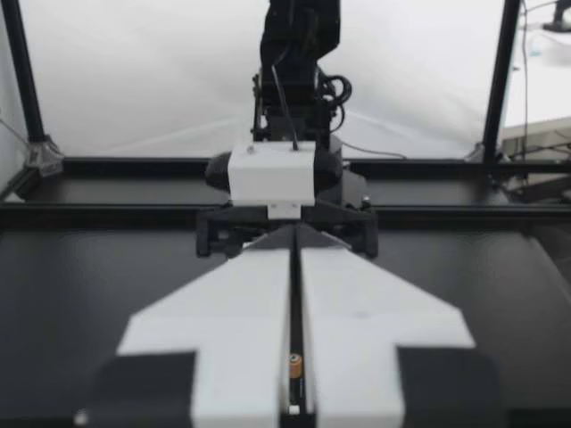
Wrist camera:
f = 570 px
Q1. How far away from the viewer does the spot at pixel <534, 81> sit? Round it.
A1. 120 cm

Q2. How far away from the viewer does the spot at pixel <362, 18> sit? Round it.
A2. 83 cm

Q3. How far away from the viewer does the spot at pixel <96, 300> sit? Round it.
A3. 61 cm

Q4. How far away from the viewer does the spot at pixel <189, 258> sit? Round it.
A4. 68 cm

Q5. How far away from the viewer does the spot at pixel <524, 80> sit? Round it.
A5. 112 cm

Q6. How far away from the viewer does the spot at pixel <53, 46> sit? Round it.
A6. 85 cm

